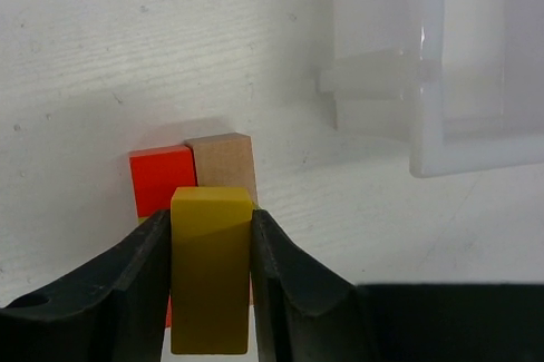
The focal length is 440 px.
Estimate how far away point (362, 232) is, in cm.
24.1
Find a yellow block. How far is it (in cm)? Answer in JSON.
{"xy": [211, 276], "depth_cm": 13.6}
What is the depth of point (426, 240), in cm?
25.3
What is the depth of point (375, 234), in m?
0.244
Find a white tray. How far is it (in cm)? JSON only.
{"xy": [447, 148], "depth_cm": 16.7}
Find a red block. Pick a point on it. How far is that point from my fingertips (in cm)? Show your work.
Where the fingertips would meet: at (207, 240), depth ~ 14.8 cm
Red block: at (159, 176), depth ~ 18.2 cm
Ahead = object depth - fingertip depth = 18.2 - 14.8 = 3.4 cm
Right of the fingertips ~ -2.2 cm
Down from the fingertips ~ -2.1 cm
Straight-line distance = sqrt(ahead**2 + right**2 + down**2) = sqrt(3.4**2 + (-2.2)**2 + (-2.1)**2) = 4.6 cm
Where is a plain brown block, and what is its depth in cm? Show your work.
Pixel: (224, 159)
Edge pixels: (196, 172), (254, 167)
Size in pixels = sqrt((254 - 196)**2 + (172 - 167)**2) = 58 px
Physical size ~ 2.5 cm
Distance = focal length * physical size / size in pixels = 440 * 2.5 / 58 = 19.0 cm
